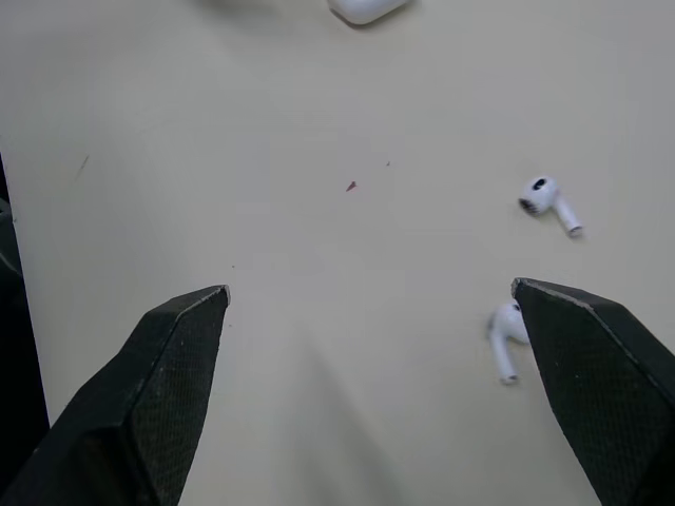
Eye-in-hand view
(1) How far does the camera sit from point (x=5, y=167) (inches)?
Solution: 9.0 in
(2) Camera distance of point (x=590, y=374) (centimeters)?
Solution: 7.2 cm
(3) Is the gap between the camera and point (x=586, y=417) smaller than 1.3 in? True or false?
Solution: false
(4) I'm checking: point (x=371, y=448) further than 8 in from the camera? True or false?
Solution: false
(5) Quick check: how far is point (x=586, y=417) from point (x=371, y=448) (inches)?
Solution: 3.4 in
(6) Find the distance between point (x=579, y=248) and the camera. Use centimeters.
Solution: 16.9 cm
